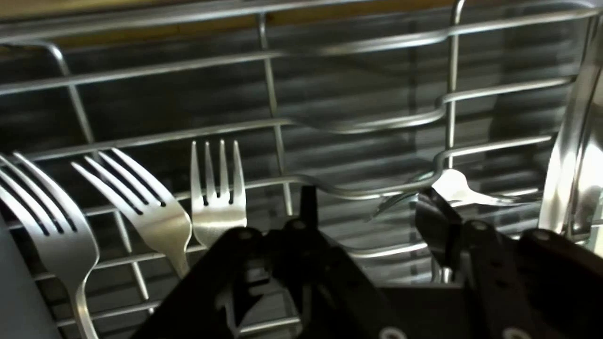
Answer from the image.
Judging from the image, how far is the bright metal utensil at (455, 185) from the fork at (219, 214)? Use cm.
About 12.6 centimeters
Judging from the image, how far is the spot at (289, 102) from the spot at (506, 143)? Use cm.
About 12.2 centimeters
Judging from the image, how far is the spot at (57, 260) from the spot at (71, 123)? Use cm.
About 6.8 centimeters
Judging from the image, how far is the spot at (331, 176) from the spot at (439, 160)? Use cm.
About 5.7 centimeters
